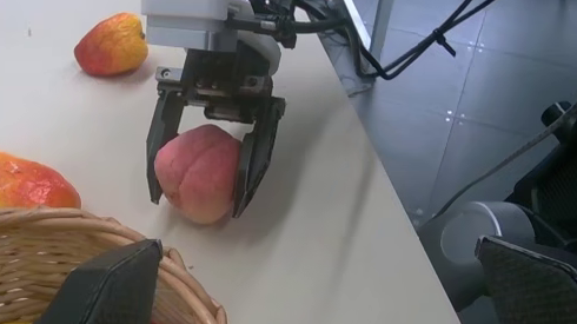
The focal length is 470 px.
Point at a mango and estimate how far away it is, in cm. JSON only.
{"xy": [198, 164], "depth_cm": 29.0}
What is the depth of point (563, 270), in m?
0.074
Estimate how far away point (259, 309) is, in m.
0.282
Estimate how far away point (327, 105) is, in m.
0.407
